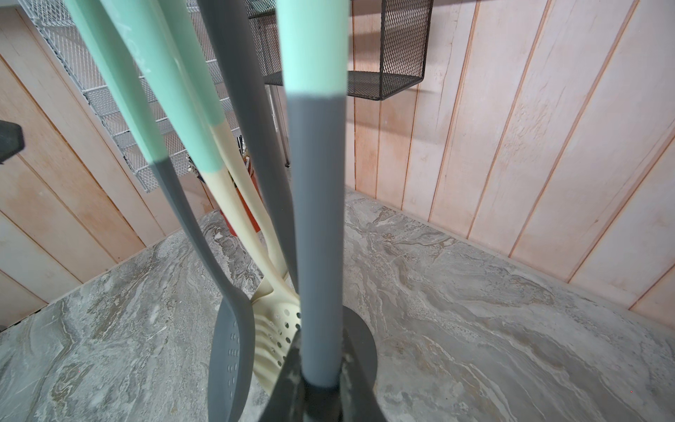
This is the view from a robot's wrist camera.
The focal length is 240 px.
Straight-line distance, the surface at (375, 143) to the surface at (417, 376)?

42.3 cm

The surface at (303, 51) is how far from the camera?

3.8 cm

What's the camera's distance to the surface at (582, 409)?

25.2 cm

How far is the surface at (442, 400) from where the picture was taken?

27.2 cm

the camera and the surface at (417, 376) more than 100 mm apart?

yes

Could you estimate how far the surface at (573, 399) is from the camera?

25.8 cm

